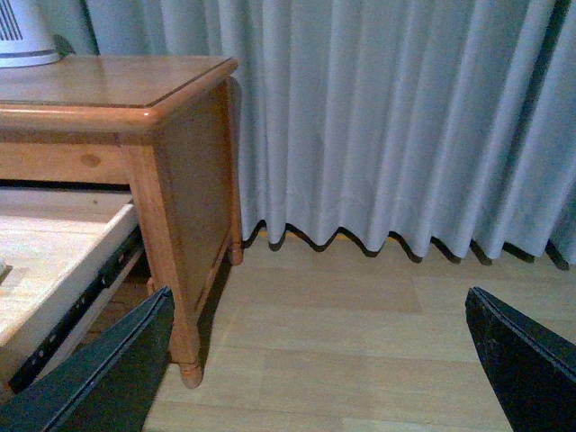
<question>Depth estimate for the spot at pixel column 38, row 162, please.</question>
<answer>43.1 cm.</answer>
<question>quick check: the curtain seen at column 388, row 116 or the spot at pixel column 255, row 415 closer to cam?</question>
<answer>The spot at pixel column 255, row 415.</answer>
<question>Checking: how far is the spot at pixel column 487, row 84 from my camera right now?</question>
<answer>77.8 cm.</answer>
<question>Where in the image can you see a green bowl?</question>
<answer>I don't see the green bowl anywhere in the frame.</answer>
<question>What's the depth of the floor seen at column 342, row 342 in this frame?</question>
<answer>75.6 cm.</answer>
